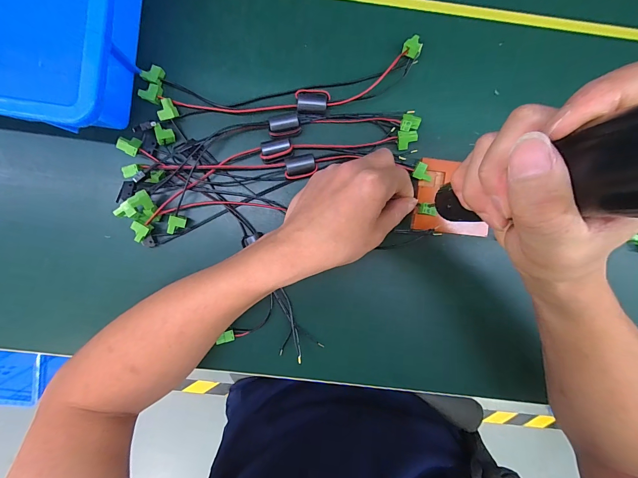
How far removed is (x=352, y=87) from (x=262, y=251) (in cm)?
19.4

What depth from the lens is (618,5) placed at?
343mm

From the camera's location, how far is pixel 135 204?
0.951ft

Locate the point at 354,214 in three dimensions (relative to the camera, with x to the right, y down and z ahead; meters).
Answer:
(0.028, -0.020, 0.252)

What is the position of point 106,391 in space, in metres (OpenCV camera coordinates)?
(-0.168, 0.120, 0.245)

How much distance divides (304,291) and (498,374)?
0.222 m

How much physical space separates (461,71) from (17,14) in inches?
17.20

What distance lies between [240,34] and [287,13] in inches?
2.03

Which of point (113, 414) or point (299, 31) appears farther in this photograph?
point (299, 31)

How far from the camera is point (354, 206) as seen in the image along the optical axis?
0.251 m

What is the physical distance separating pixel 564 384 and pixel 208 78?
41.8 cm

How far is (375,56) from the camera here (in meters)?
0.317

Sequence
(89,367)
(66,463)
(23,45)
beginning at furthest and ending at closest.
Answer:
(23,45) > (89,367) > (66,463)

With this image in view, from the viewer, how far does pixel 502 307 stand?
13.18 inches

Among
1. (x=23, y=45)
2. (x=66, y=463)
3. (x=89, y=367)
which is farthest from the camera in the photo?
(x=23, y=45)

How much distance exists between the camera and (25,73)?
12.59 inches

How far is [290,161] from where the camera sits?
309 mm

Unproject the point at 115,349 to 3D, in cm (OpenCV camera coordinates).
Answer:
(-16.4, 8.8, 25.0)

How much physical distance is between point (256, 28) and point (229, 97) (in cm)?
7.4

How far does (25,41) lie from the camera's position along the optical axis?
30.9 cm

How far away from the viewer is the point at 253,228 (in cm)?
32.7

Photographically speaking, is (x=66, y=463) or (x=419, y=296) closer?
(x=66, y=463)

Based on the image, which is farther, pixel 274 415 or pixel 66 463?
pixel 274 415
